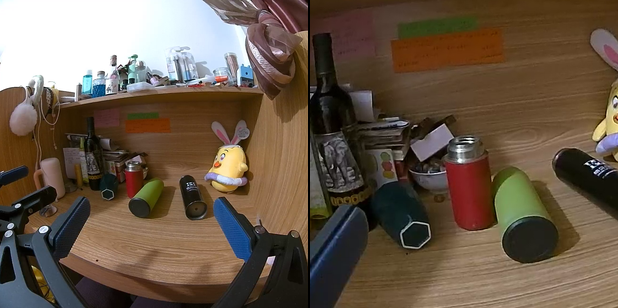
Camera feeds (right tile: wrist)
1. Measured side to side, is the red cup at (469, 190) larger than 2.9 cm? (Y/N)
Y.
2. What's the spatial distance between the dark teal hexagonal cup at (402, 214) and the red cup at (469, 190) (centimeters)? Tell me briefly.
Close to 9.6 cm.
3. What's the depth to the black cup at (605, 188) (centimeters)? Tell me briefly.
Roughly 45.1 cm from the viewpoint.
4. What depth does the camera see the wooden desk at (480, 306) at (centimeters)? Tell me briefly.
Approximately 31.1 cm.
